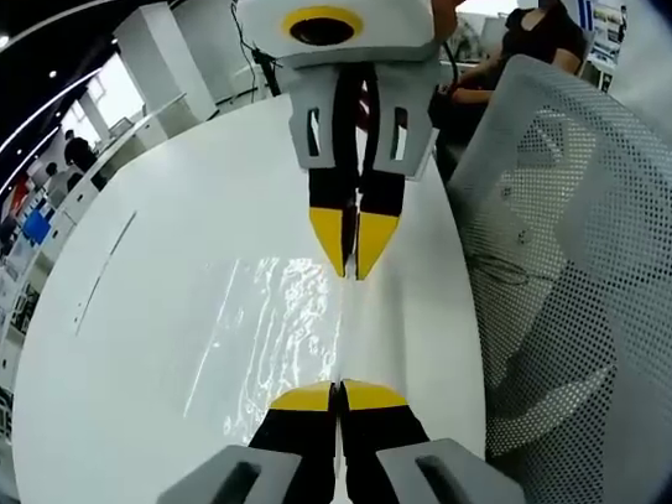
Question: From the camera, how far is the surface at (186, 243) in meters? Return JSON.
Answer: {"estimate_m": 0.32}

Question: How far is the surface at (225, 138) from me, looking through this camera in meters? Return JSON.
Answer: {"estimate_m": 0.54}

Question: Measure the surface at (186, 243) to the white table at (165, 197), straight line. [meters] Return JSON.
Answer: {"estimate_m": 0.21}

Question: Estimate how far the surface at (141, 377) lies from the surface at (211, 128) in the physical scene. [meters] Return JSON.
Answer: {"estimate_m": 0.69}

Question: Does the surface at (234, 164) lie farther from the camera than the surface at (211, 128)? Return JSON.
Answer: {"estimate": false}

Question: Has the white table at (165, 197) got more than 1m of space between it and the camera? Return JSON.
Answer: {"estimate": false}

